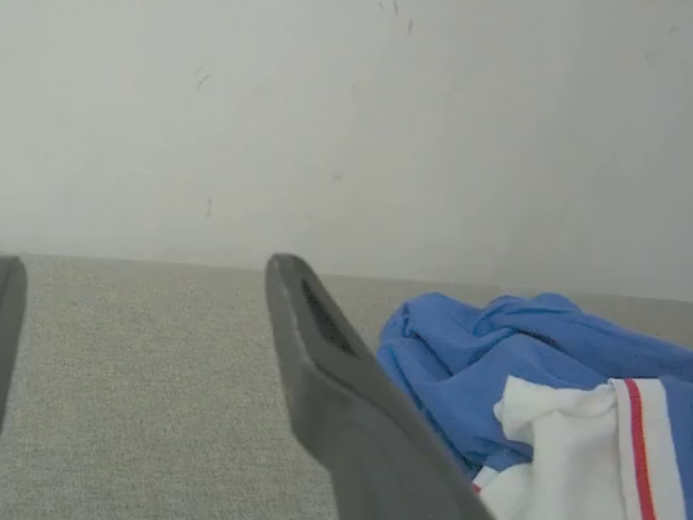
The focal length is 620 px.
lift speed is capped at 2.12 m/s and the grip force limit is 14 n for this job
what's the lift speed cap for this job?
2.12 m/s
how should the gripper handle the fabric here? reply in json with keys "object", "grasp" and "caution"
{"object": "crumpled fabric", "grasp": "pinch a raised fold between the fingers and lift slowly", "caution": "it's soft and loose, so watch for it dragging or snagging"}
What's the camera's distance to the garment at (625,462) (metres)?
From the viewpoint of this photo, the garment at (625,462) is 0.287 metres away.
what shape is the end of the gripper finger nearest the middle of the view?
tapered with a rounded tip
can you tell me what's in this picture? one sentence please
a gripper's two dark grey fingers reach over a grey-beige textured surface, with a crumpled blue and white cloth with a red stripe on the right and a pale, scuffed wall behind.
